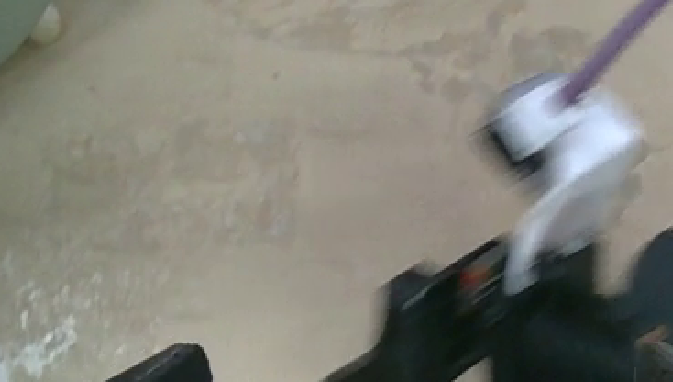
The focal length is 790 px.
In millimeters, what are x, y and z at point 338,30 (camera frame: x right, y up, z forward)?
(3, 103, 521)

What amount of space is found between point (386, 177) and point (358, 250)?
5.0 cm

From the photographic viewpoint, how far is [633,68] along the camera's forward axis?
20.21 inches

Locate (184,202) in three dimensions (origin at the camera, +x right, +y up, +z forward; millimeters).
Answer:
(-86, -7, 479)

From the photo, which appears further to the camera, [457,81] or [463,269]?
[457,81]

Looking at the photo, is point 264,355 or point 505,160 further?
point 264,355

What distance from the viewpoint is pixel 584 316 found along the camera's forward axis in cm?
29.3

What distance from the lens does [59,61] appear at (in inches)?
20.10

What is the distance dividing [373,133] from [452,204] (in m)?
0.07

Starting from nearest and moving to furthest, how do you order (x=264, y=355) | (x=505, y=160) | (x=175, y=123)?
(x=505, y=160)
(x=264, y=355)
(x=175, y=123)

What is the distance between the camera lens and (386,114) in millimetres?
500

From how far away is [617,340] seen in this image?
27.8cm

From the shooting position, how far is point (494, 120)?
0.943 ft

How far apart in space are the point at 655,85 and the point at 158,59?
1.053ft

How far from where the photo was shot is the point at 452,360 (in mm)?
307

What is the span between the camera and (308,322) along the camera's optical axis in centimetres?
45.4

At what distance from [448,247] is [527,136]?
201mm

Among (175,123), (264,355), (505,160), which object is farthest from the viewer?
(175,123)

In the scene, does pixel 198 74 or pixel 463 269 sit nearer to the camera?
pixel 463 269

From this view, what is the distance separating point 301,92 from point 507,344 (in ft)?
0.83

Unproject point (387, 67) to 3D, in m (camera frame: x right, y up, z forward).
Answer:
(0.035, 0.079, 0.512)

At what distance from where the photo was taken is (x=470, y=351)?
0.31 meters

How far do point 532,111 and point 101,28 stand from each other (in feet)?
1.07
